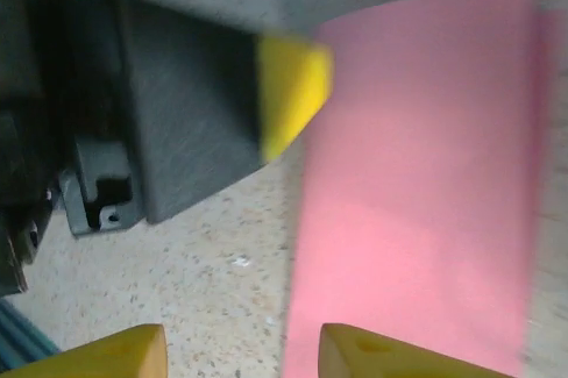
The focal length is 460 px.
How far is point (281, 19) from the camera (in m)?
0.255
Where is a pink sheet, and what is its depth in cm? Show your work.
Location: (424, 152)
Edge pixels: (302, 201), (533, 224)
Span in the image = sqrt((533 - 302)^2 + (224 - 201)^2) = 232 px
Physical span: about 9.9 cm
Distance from the camera = focal length * physical span / span in the image = 460 * 9.9 / 232 = 19.6 cm
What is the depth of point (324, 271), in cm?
21.7
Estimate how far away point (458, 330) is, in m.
0.175
